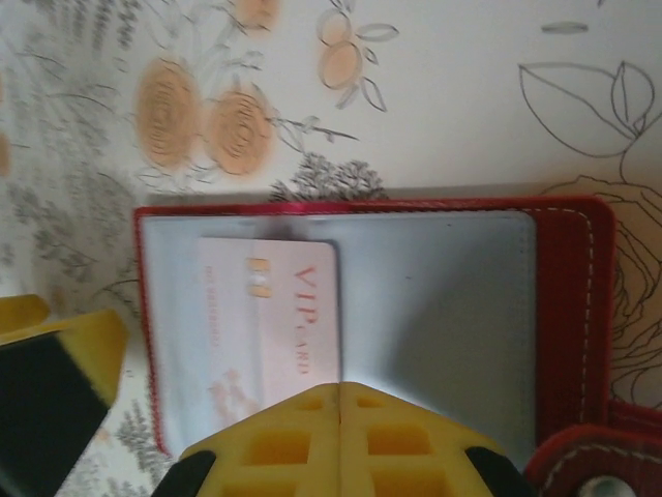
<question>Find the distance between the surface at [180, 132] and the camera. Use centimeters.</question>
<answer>14.8 cm.</answer>
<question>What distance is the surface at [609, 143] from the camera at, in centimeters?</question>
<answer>7.6 cm.</answer>
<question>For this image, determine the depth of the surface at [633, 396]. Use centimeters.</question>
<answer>7.9 cm.</answer>
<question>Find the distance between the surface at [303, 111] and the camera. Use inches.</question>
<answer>4.6 in.</answer>
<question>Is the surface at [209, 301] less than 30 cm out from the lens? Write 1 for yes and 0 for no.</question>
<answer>1</answer>
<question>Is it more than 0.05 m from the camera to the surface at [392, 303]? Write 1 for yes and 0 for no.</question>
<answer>1</answer>
